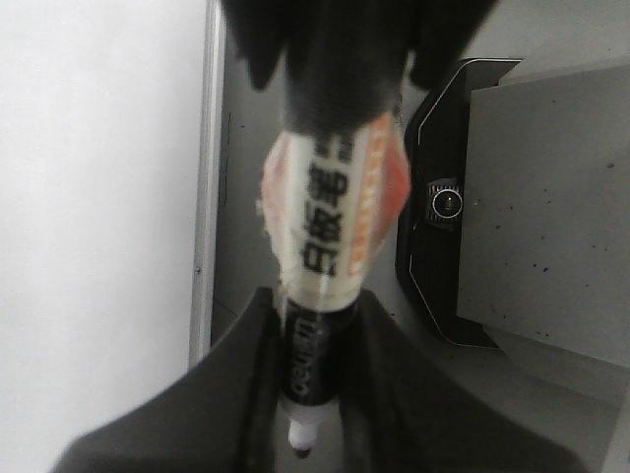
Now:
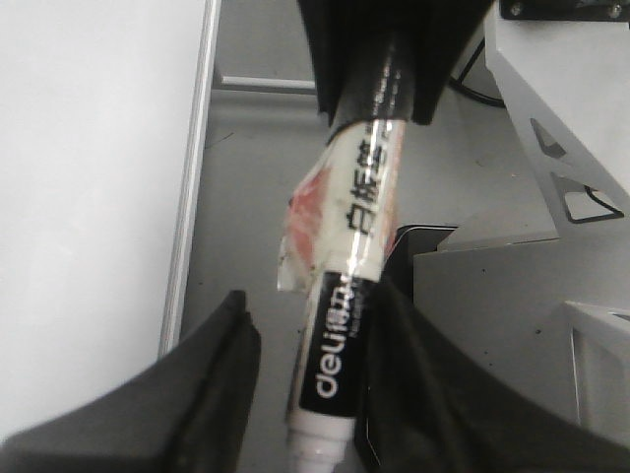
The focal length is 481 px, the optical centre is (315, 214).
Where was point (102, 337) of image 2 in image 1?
[136, 163]
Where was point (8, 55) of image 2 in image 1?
out of view
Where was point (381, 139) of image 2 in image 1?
moved
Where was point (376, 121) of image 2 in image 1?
moved
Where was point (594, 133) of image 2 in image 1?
out of view
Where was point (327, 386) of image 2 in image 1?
moved
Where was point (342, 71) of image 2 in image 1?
moved
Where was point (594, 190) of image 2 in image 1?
out of view
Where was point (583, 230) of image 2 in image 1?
out of view
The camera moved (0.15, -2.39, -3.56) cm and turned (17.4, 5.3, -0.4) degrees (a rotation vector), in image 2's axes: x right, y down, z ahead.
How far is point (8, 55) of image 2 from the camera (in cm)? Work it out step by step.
In image 1: out of view, so can't triangulate
Depth by eye ≈ 29.3 cm
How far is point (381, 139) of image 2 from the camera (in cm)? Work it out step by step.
In image 1: it moved, so can't triangulate
Depth by eye ≈ 11.4 cm
